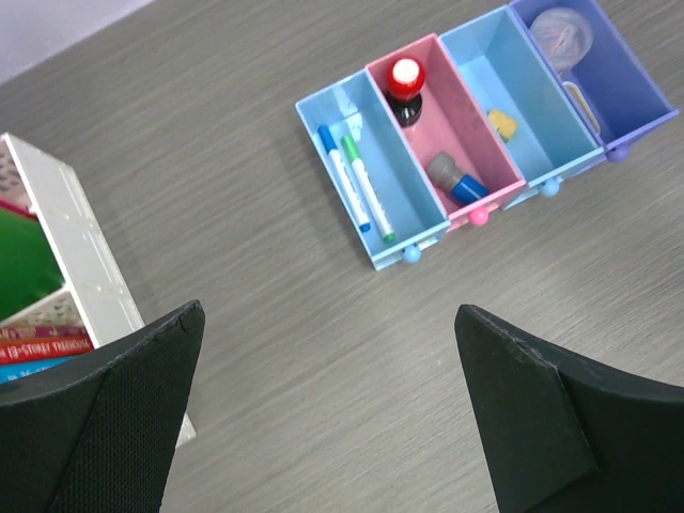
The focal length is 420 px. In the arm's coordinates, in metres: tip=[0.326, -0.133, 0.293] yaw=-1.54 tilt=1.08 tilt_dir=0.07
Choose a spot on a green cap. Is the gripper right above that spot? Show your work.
Green cap: at (347, 143)
Where the gripper would land: (357, 333)
Gap right in the picture ≈ -0.007 m
Gap up in the picture ≈ 0.196 m
Picture right, in the arm's axes = (cos(yaw), sin(yaw)) = (cos(-1.54), sin(-1.54)) = (0.031, -1.000)
Picture up, in the arm's axes = (-sin(yaw), cos(yaw)) = (1.000, 0.031)
Move = gap right * picture right + gap up * picture up = -0.007 * (0.031, -1.000) + 0.196 * (1.000, 0.031) = (0.196, 0.013) m
Target = tip + move = (0.326, -0.133) + (0.196, 0.013) = (0.522, -0.120) m
Length of the move = sqrt(0.196^2 + 0.013^2) = 0.196 m
Lined up (within 0.02 m)? 0.196 >= 0.02, so no
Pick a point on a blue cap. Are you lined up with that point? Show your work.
Blue cap: at (326, 138)
Where the gripper would land: (357, 333)
Gap right in the picture ≈ -0.030 m
Gap up in the picture ≈ 0.203 m
Picture right, in the arm's axes = (cos(yaw), sin(yaw)) = (cos(-1.54), sin(-1.54)) = (0.031, -1.000)
Picture up, in the arm's axes = (-sin(yaw), cos(yaw)) = (1.000, 0.031)
Move = gap right * picture right + gap up * picture up = -0.030 * (0.031, -1.000) + 0.203 * (1.000, 0.031) = (0.202, 0.036) m
Target = tip + move = (0.326, -0.133) + (0.202, 0.036) = (0.528, -0.097) m
Length of the move = sqrt(0.202^2 + 0.036^2) = 0.205 m
Lined up (within 0.02 m)? 0.205 >= 0.02, so no
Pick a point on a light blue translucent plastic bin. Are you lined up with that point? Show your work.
Light blue translucent plastic bin: at (350, 106)
Where the gripper would land: (357, 333)
Gap right in the picture ≈ -0.004 m
Gap up in the picture ≈ 0.231 m
Picture right, in the arm's axes = (cos(yaw), sin(yaw)) = (cos(-1.54), sin(-1.54)) = (0.031, -1.000)
Picture up, in the arm's axes = (-sin(yaw), cos(yaw)) = (1.000, 0.031)
Move = gap right * picture right + gap up * picture up = -0.004 * (0.031, -1.000) + 0.231 * (1.000, 0.031) = (0.231, 0.011) m
Target = tip + move = (0.326, -0.133) + (0.231, 0.011) = (0.557, -0.122) m
Length of the move = sqrt(0.231^2 + 0.011^2) = 0.231 m
Lined up (within 0.02 m)? 0.231 >= 0.02, so no
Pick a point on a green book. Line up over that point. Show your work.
Green book: at (29, 269)
Where the gripper would land: (357, 333)
Gap right in the picture ≈ -0.313 m
Gap up in the picture ≈ 0.061 m
Picture right, in the arm's axes = (cos(yaw), sin(yaw)) = (cos(-1.54), sin(-1.54)) = (0.031, -1.000)
Picture up, in the arm's axes = (-sin(yaw), cos(yaw)) = (1.000, 0.031)
Move = gap right * picture right + gap up * picture up = -0.313 * (0.031, -1.000) + 0.061 * (1.000, 0.031) = (0.051, 0.315) m
Target = tip + move = (0.326, -0.133) + (0.051, 0.315) = (0.377, 0.182) m
Length of the move = sqrt(0.051^2 + 0.315^2) = 0.319 m
Lined up to begin with (within 0.02 m)? 0.319 >= 0.02, so no
